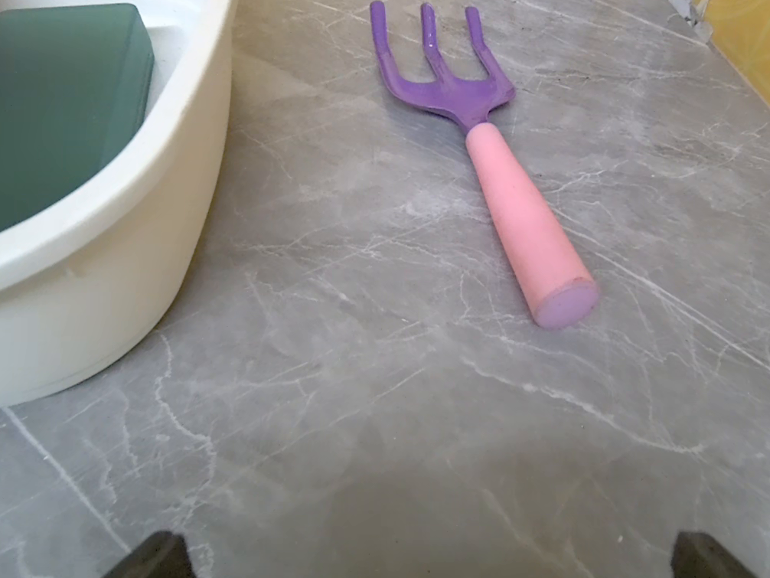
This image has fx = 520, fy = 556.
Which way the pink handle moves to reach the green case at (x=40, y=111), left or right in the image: left.
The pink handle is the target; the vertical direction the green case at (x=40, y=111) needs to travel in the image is down.
